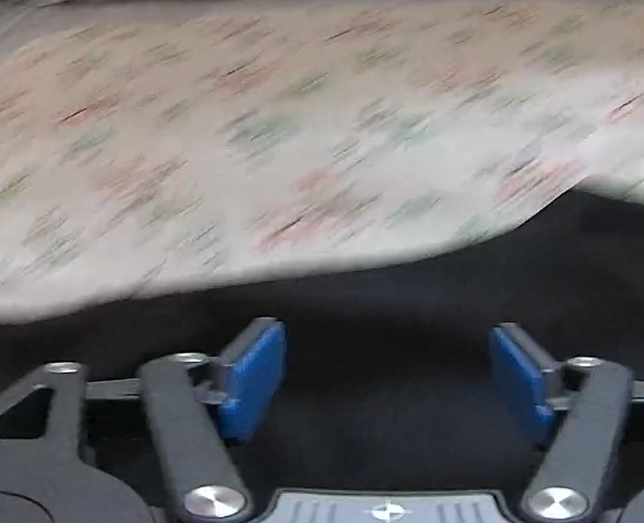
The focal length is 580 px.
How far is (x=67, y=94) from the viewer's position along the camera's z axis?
410 mm

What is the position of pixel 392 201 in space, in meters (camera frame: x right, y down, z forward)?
(0.034, -0.030, 0.285)

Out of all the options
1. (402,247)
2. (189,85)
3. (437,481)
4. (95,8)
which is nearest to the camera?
(437,481)

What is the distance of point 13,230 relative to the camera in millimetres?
312

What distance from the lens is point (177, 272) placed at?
10.78 inches

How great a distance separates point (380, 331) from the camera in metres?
0.21

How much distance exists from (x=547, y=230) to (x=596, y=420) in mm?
171

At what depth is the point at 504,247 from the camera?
0.23 metres

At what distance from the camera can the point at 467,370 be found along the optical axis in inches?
7.77

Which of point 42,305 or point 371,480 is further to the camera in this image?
point 42,305

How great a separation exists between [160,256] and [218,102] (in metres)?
0.13

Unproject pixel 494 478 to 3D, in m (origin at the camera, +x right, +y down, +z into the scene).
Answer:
(0.055, 0.073, 0.178)

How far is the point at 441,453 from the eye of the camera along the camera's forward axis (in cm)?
18.7

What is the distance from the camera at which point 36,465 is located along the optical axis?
6.9 cm

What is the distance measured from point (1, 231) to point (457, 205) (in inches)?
10.39

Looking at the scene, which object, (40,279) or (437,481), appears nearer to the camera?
(437,481)

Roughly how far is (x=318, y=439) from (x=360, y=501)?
138 mm

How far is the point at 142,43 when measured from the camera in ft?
1.48

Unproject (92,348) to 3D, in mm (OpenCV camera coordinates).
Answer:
(-96, 37, 227)

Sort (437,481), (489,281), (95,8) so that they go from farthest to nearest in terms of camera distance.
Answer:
(95,8)
(489,281)
(437,481)

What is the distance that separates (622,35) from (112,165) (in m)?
0.37

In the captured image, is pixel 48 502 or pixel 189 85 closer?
pixel 48 502

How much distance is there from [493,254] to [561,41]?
9.17 inches
